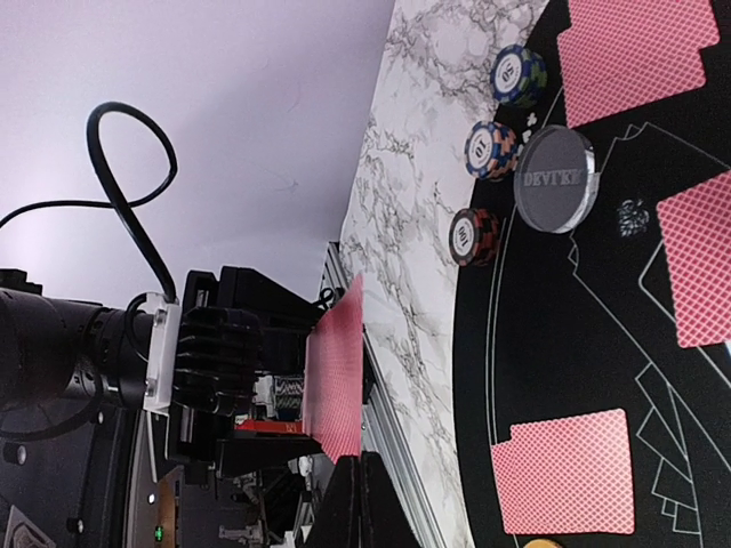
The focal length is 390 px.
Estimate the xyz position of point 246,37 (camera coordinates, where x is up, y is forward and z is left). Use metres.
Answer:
(0.332, 0.476, 0.155)

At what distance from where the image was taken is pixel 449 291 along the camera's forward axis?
314 millimetres

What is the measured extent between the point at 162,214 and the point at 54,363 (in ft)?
1.746

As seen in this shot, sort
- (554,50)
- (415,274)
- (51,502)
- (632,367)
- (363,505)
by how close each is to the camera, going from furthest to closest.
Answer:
1. (51,502)
2. (415,274)
3. (554,50)
4. (632,367)
5. (363,505)

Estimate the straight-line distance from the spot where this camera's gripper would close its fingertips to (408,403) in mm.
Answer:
293

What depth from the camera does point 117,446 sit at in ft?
13.510

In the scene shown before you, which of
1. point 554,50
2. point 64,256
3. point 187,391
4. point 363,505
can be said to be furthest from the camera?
point 64,256

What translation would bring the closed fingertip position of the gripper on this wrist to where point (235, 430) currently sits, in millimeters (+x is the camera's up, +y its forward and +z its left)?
(-32, 94, 64)

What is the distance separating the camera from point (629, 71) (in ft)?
0.466

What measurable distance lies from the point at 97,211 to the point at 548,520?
732 mm

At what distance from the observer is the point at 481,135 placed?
0.244 metres

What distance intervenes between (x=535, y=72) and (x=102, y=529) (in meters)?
5.129

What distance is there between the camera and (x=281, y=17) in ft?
1.539

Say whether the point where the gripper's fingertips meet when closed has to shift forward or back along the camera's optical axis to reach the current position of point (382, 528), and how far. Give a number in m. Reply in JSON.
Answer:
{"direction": "back", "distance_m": 0.033}

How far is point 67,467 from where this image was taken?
3.331m

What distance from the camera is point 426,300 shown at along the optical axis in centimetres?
35.1

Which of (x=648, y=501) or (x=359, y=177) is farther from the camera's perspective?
(x=359, y=177)

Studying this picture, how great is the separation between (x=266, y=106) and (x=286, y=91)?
0.037m

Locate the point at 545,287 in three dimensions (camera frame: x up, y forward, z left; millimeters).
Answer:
(-9, 207, -108)

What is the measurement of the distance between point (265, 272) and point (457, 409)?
52.6 centimetres

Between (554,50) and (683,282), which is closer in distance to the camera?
(683,282)

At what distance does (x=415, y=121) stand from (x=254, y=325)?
1.080 ft

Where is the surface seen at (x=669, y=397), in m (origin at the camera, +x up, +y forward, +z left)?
(-0.053, 0.123, -0.132)

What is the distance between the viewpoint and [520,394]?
0.718ft

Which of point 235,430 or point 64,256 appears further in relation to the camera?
point 64,256

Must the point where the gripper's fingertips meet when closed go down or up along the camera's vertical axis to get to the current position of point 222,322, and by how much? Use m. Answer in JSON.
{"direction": "up", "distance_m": 0.035}

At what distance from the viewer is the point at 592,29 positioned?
160 mm
